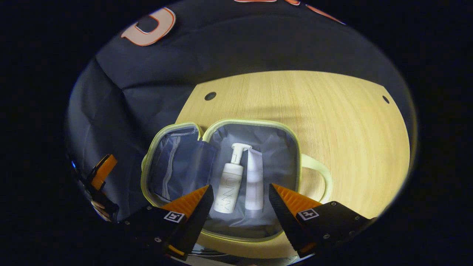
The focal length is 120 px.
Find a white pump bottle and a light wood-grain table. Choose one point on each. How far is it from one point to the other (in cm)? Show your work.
White pump bottle: at (230, 181), depth ≈ 21.2 cm
Light wood-grain table: at (332, 118), depth ≈ 26.0 cm
Gap across the image ≈ 33.3 cm
Depth gap = 26.0 − 21.2 = 4.8 cm
Total distance = √(gap across the image² + depth gap²) = √(33.3² + 4.8²) = 33.6 cm
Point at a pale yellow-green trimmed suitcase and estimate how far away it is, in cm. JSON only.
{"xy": [296, 174], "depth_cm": 17.6}
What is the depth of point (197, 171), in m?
0.226
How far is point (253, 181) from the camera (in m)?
0.203
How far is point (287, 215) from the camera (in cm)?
7.3
